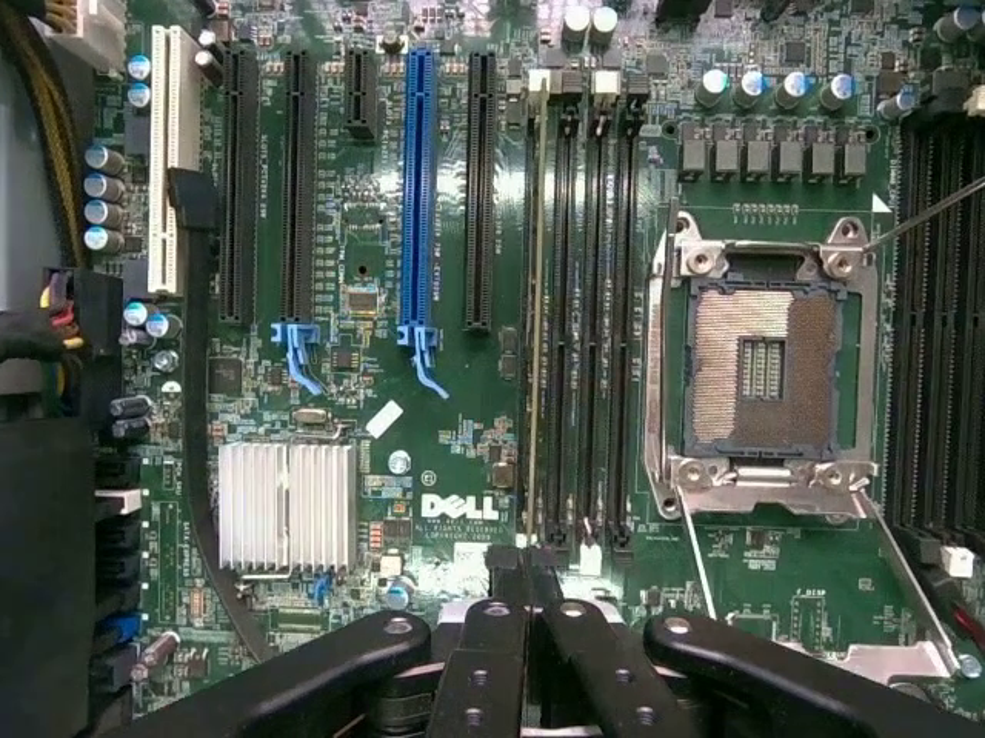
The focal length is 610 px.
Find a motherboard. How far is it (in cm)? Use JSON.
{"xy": [556, 285], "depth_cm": 20.2}
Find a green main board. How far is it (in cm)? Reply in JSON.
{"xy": [811, 583], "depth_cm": 20.5}
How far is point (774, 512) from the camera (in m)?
0.205
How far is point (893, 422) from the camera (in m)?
0.200
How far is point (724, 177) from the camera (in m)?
0.200
